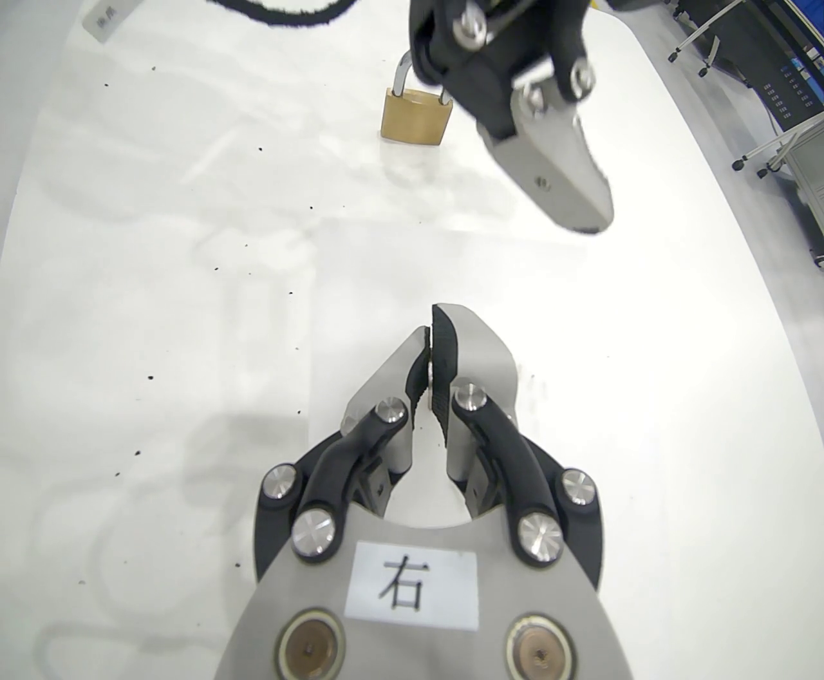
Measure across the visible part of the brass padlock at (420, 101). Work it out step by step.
Real size ≈ 4.4 cm
Edges: (386, 93), (451, 109)
Size in the image = √((451 − 386)² + (109 − 93)²) = 67 px
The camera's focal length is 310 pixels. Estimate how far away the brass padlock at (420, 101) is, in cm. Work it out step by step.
Depth = focal length × real size ÷ size in the image = 310 × 4.4 ÷ 67 = 20.4 cm
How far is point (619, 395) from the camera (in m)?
0.20
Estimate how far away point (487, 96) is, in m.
0.09
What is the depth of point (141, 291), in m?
0.15
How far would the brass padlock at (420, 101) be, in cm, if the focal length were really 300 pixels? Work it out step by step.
Depth = focal length × real size ÷ size in the image = 300 × 4.4 ÷ 67 = 19.7 cm
